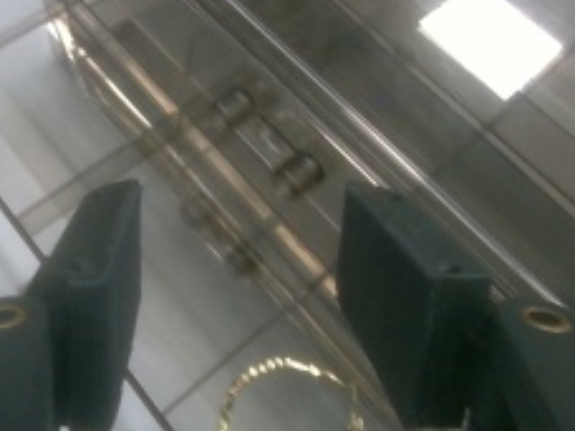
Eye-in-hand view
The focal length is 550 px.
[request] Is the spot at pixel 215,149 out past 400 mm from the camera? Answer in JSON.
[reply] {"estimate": false}
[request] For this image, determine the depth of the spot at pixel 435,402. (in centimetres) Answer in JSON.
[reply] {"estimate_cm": 8}
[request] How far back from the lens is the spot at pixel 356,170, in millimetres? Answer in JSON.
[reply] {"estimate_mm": 139}
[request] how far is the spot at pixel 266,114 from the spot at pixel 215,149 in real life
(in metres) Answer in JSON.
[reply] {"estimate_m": 0.04}
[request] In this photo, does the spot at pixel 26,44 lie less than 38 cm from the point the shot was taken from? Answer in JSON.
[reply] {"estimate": true}
